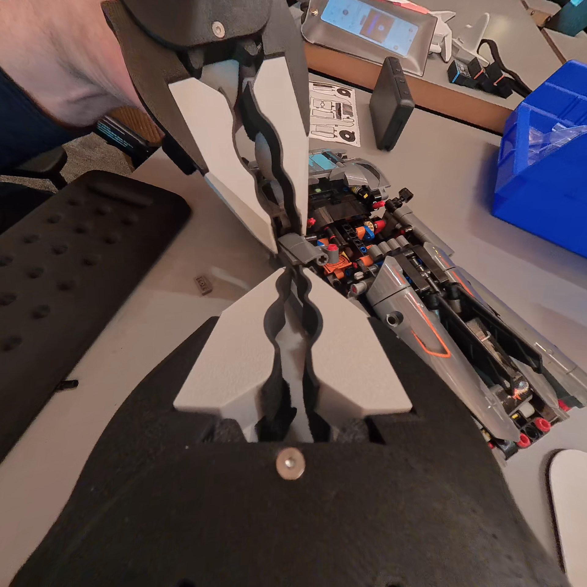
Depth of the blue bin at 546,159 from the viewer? 23.3 centimetres.
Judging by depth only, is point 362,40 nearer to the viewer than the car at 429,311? No.
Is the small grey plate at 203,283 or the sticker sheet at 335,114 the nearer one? The small grey plate.
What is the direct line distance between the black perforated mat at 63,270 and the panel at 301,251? 16.4 centimetres.
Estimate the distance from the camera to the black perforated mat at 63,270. 16.9 centimetres.
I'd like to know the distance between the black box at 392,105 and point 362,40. 18.6 centimetres.
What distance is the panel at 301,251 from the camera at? 16.0 centimetres.
